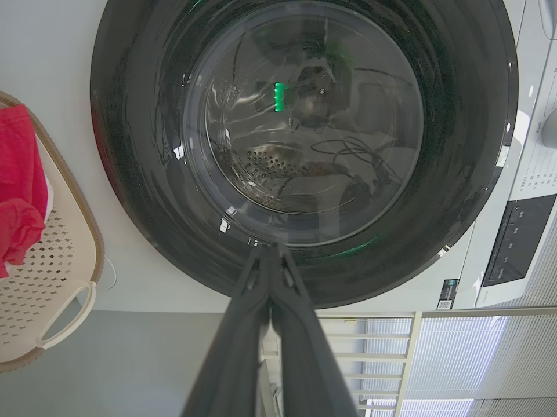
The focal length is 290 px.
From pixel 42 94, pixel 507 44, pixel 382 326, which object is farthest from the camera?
pixel 382 326

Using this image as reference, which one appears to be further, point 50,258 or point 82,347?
point 82,347

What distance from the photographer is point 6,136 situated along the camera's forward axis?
27.7 cm

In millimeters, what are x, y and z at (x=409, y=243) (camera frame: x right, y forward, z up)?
(164, 353, -44)

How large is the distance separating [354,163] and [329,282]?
0.16 metres

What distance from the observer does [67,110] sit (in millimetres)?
331

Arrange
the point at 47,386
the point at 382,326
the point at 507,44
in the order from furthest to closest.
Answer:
1. the point at 382,326
2. the point at 47,386
3. the point at 507,44

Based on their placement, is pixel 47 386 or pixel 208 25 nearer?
pixel 208 25

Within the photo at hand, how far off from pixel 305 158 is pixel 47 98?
0.32 metres

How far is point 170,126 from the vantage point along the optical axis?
12.57 inches

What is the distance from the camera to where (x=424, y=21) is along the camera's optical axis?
0.25 meters

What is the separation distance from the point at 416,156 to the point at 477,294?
270 mm

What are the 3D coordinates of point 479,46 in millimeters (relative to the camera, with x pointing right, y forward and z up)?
(186, 251, 150)

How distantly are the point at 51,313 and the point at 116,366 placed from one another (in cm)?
36.0

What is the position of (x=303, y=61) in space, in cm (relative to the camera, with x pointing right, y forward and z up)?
(2.8, 31.0, 16.4)

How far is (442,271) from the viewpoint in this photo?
41.2 cm

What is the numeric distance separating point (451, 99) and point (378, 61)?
84 mm

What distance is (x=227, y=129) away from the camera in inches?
13.69

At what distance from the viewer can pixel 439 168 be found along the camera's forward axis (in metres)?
0.32

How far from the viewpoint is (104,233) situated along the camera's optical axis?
0.42m

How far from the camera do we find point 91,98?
30.0cm

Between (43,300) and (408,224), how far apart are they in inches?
18.99
